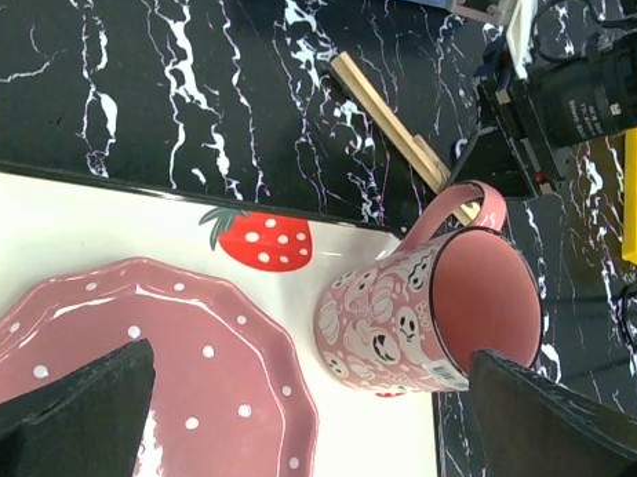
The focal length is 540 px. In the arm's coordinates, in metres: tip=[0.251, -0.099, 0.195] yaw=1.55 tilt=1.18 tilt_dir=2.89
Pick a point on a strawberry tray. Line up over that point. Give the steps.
Strawberry tray: pixel (84, 214)
Where the gripper would land: (153, 390)
Offset right in the picture ≈ -0.048 m
Offset up in the picture ≈ 0.094 m
Picture right, in the arm's axes = (cos(yaw), sin(yaw)) = (cos(1.55), sin(1.55)) = (0.021, 1.000)
Picture up, in the arm's axes = (-sin(yaw), cos(yaw)) = (-1.000, 0.021)
Move = offset right × picture right + offset up × picture up = -0.048 × (0.021, 1.000) + 0.094 × (-1.000, 0.021) = (-0.095, -0.046) m
Goal = tip + move = (0.251, -0.099) + (-0.095, -0.046) = (0.156, -0.145) m
Length of the move = √((-0.095)² + (-0.046)²) = 0.106 m
Lined up to begin with (within 0.02 m)? 0.106 ≥ 0.02, so no
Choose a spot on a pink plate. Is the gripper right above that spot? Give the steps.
Pink plate: pixel (203, 399)
Where the gripper would land: (153, 390)
Offset right in the picture ≈ 0.026 m
Offset up in the picture ≈ -0.004 m
Picture right, in the arm's axes = (cos(yaw), sin(yaw)) = (cos(1.55), sin(1.55)) = (0.021, 1.000)
Picture up, in the arm's axes = (-sin(yaw), cos(yaw)) = (-1.000, 0.021)
Move = offset right × picture right + offset up × picture up = 0.026 × (0.021, 1.000) + (-0.004) × (-1.000, 0.021) = (0.005, 0.026) m
Goal = tip + move = (0.251, -0.099) + (0.005, 0.026) = (0.256, -0.073) m
Length of the move = √(0.005² + 0.026²) = 0.026 m
Lined up (within 0.02 m)? 0.026 ≥ 0.02, so no
